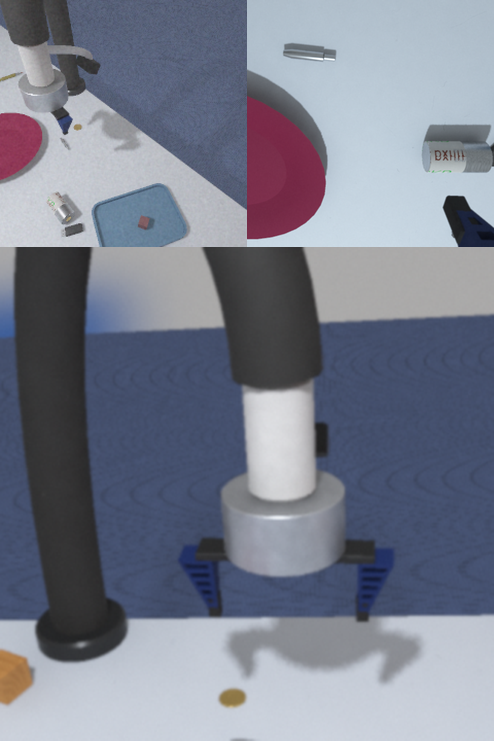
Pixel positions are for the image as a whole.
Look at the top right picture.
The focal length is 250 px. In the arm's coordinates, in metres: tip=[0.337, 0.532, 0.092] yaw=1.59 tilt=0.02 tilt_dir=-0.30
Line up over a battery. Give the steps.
Battery: pixel (456, 157)
Going straight down, the gripper lands at: (346, 78)
Gap right in the picture: about 0.112 m
Gap up in the picture: about -0.066 m
Picture right, in the arm's axes = (cos(yaw), sin(yaw)) = (cos(1.59), sin(1.59)) = (-0.019, 1.000)
Picture up, in the arm's axes = (-sin(yaw), cos(yaw)) = (-1.000, -0.019)
Move = gap right * picture right + gap up * picture up = 0.112 * (-0.019, 1.000) + (-0.066) * (-1.000, -0.019) = (0.064, 0.113) m
Goal = tip + move = (0.337, 0.532) + (0.064, 0.113) = (0.401, 0.645) m
Distance to move = sqrt(0.064^2 + 0.113^2) = 0.130 m
Lined up before moving (within 0.02 m)? 0.130 >= 0.02, so no
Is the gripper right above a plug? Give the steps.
Plug: pixel (308, 55)
Going straight down, the gripper lands at: (346, 78)
Gap right in the picture: about -0.035 m
Gap up in the picture: about 0.024 m
Picture right, in the arm's axes = (cos(yaw), sin(yaw)) = (cos(1.59), sin(1.59)) = (-0.019, 1.000)
Picture up, in the arm's axes = (-sin(yaw), cos(yaw)) = (-1.000, -0.019)
Move = gap right * picture right + gap up * picture up = -0.035 * (-0.019, 1.000) + 0.024 * (-1.000, -0.019) = (-0.023, -0.035) m
Goal = tip + move = (0.337, 0.532) + (-0.023, -0.035) = (0.314, 0.497) m
Distance to move = sqrt((-0.023)^2 + (-0.035)^2) = 0.042 m
Lined up (within 0.02 m)? 0.042 >= 0.02, so no
